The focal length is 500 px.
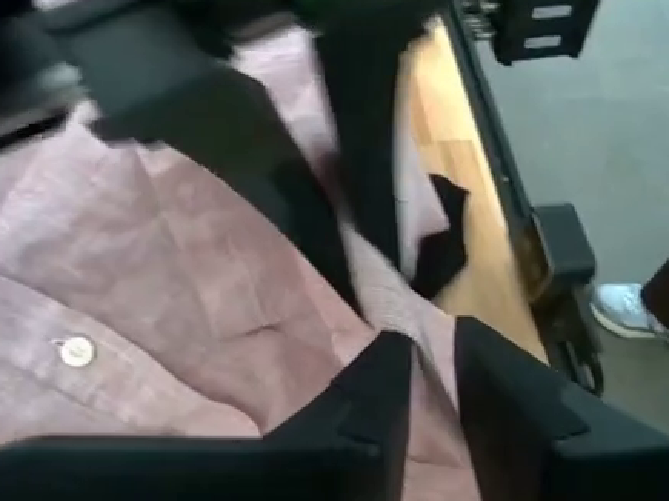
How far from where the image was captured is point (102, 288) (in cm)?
29.3

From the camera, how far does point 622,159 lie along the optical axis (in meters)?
1.16

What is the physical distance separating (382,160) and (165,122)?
0.05 meters

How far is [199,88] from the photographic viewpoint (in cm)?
10.9

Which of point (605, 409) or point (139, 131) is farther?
point (139, 131)

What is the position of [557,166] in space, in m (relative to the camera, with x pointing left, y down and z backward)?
(-0.545, -0.205, -1.167)

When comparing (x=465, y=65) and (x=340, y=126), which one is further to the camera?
(x=465, y=65)

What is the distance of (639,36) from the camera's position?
137.1 cm

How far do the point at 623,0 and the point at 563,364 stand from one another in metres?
1.65

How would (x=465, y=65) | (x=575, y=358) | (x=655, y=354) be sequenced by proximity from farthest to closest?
(x=655, y=354) → (x=465, y=65) → (x=575, y=358)

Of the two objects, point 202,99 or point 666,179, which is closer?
point 202,99

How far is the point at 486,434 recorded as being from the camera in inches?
3.10

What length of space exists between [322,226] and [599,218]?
44.52 inches

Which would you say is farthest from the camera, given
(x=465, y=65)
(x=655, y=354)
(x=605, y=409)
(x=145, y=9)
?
(x=655, y=354)

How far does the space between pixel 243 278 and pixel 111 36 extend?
192 mm

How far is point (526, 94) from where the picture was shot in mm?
1296

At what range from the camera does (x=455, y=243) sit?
326mm

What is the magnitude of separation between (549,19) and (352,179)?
0.61m

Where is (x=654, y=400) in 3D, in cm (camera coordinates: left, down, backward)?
(-62.9, 29.6, -90.7)

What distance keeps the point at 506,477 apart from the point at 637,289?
1.08 meters

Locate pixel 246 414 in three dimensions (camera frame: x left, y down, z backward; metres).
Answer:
(0.045, 0.086, -0.265)

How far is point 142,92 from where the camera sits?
4.22 inches

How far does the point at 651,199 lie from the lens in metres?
1.09
